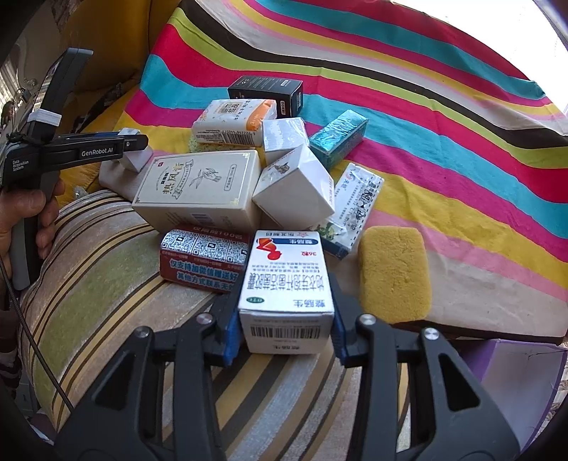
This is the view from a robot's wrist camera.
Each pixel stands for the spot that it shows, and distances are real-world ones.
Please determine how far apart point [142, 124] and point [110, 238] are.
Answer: About 8.7 in.
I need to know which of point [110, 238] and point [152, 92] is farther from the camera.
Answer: That's point [152, 92].
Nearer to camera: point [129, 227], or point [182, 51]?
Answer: Point [129, 227] is closest.
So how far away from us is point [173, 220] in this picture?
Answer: 5.7 in, roughly.
